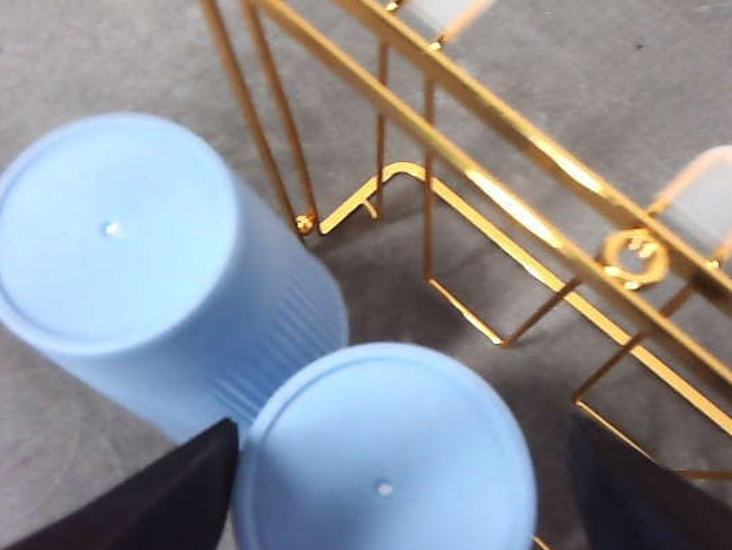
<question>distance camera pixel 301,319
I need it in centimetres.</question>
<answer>17.4</answer>
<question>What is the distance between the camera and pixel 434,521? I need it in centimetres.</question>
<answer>11.4</answer>
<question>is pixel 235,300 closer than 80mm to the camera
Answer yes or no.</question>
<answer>No.</answer>
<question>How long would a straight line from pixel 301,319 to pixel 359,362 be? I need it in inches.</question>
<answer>2.0</answer>
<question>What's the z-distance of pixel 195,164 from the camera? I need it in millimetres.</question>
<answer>142</answer>
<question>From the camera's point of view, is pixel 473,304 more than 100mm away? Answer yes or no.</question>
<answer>Yes.</answer>
